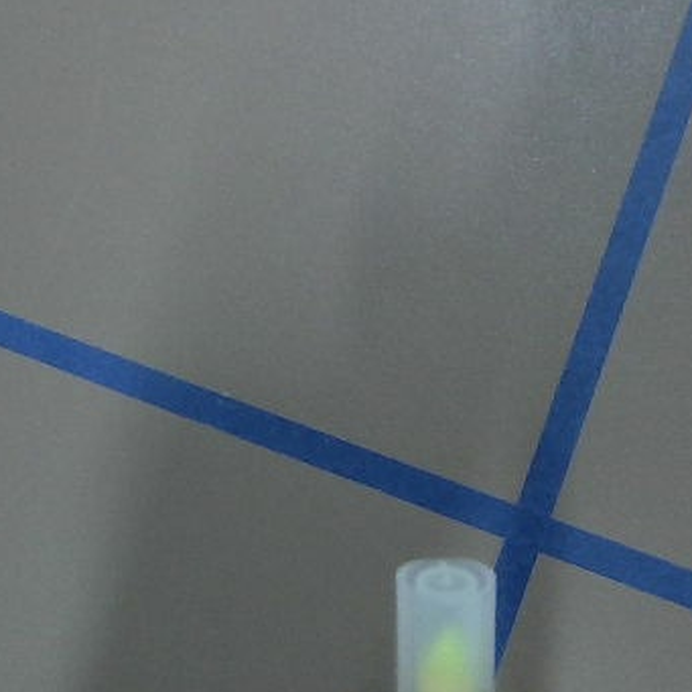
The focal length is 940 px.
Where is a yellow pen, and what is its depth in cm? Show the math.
Pixel: (445, 638)
Edge pixels: (396, 649), (492, 649)
Size in pixels = 492 - 396 = 96 px
Physical size ~ 1.6 cm
Distance = focal length * physical size / size in pixels = 940 * 1.6 / 96 = 15.7 cm
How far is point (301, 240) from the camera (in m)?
0.28
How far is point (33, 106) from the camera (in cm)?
28.9
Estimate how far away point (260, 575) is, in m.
0.27
